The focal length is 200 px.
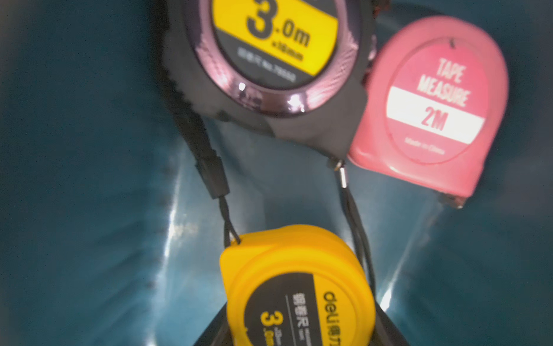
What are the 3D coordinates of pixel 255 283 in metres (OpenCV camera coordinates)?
(-0.007, 0.034, 0.064)

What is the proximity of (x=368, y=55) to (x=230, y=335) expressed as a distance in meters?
0.10

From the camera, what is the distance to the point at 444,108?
0.228 feet

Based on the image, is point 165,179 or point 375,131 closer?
point 375,131

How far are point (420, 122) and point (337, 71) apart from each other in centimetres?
3.7

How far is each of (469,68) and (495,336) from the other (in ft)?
0.32

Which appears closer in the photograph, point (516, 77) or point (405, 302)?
point (516, 77)

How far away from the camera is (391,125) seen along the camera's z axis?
72mm

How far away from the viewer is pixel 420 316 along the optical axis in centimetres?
10.0

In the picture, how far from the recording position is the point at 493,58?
2.59 inches

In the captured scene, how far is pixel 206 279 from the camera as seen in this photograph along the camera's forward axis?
119 millimetres

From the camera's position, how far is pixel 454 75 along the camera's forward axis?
0.221 feet

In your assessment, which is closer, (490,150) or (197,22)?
(197,22)

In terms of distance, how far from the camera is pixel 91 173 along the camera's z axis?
71 mm

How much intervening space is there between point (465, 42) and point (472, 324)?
0.353 ft

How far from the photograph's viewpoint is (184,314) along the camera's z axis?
0.12 metres

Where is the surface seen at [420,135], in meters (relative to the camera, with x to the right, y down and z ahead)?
(0.054, -0.013, 0.072)

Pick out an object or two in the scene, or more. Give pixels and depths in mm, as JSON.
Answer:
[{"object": "yellow tape measure", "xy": [297, 286], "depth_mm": 63}, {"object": "box floor", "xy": [82, 179], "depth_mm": 69}, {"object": "yellow label", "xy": [315, 53], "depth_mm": 61}]
